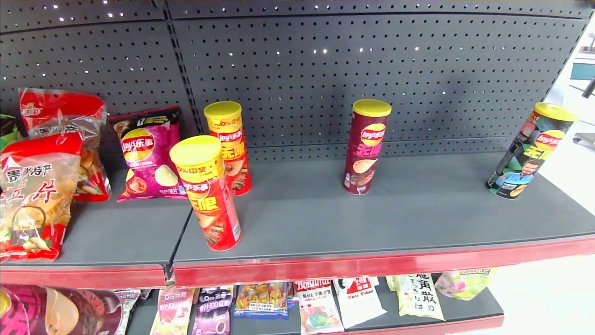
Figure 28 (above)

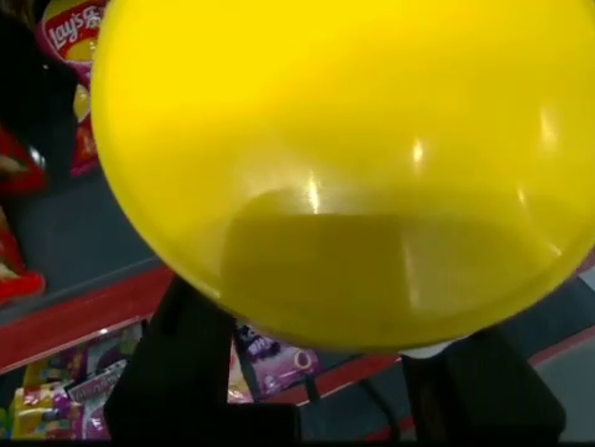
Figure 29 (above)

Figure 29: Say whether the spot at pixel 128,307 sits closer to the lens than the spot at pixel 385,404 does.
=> Yes
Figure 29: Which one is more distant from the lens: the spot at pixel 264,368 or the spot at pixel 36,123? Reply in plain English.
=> Of the spot at pixel 264,368 and the spot at pixel 36,123, the more distant from the viewpoint is the spot at pixel 264,368.
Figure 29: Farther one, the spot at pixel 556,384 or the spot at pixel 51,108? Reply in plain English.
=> Of the spot at pixel 556,384 and the spot at pixel 51,108, the more remote from the camera is the spot at pixel 556,384.
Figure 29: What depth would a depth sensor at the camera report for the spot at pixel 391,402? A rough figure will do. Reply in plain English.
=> The distance between the lens and the spot at pixel 391,402 is 1.03m.
